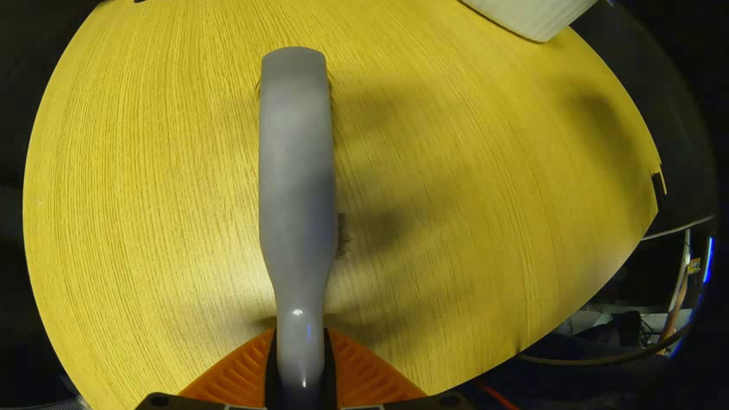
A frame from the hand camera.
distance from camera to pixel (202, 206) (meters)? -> ~0.137 m
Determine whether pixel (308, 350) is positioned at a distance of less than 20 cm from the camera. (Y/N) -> Y
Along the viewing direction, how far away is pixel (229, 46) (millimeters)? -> ~156 mm
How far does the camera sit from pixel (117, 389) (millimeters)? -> ~94 mm
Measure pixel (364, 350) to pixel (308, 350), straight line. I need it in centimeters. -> ~2.9 cm
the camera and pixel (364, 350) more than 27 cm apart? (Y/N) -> N
